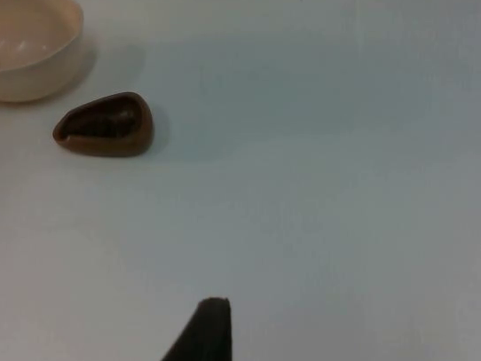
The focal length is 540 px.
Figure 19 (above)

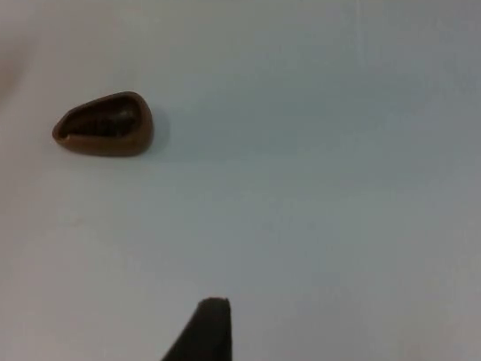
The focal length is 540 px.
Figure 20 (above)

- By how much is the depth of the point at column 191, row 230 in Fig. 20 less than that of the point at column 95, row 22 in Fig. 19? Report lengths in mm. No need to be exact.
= 217
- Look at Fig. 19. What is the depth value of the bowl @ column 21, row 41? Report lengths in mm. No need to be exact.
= 635
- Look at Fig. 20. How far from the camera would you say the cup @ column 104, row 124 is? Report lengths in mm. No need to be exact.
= 538
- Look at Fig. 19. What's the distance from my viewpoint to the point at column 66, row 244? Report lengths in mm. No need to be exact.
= 470
